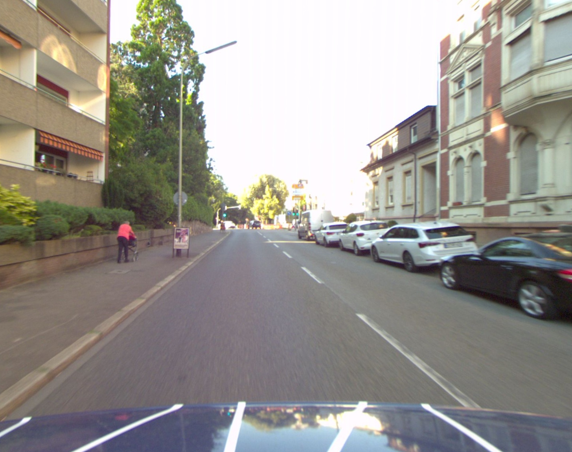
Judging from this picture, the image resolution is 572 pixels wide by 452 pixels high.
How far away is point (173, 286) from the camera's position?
29.8 ft

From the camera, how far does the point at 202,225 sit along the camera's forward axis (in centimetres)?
3870

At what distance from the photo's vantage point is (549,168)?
12572mm

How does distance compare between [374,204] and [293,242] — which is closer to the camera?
[293,242]

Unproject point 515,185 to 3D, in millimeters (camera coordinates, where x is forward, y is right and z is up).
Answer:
(14260, 8231, 1493)

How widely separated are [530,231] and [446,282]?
21.8ft

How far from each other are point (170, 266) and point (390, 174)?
18.5 m

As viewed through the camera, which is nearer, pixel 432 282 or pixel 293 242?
pixel 432 282

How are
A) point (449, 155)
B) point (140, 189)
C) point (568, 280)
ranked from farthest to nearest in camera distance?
1. point (449, 155)
2. point (140, 189)
3. point (568, 280)

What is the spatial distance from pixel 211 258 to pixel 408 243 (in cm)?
830

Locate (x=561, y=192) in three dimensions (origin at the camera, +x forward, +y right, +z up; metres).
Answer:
(12.29, 8.40, 1.04)

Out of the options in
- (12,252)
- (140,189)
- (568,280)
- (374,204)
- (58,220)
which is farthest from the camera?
(374,204)

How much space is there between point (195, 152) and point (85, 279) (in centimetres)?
2759

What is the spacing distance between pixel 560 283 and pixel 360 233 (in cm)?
1072

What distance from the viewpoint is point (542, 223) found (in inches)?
508

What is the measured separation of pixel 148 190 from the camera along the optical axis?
17.5m

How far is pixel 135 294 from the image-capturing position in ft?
25.1

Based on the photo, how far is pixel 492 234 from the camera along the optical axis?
1529 centimetres

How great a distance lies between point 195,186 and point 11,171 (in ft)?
76.8

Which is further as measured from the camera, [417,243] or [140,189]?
[140,189]

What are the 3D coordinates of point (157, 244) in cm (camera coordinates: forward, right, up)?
(1947, -735, -103)

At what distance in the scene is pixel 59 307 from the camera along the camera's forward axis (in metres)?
6.28

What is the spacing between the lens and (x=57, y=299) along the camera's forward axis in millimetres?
6803
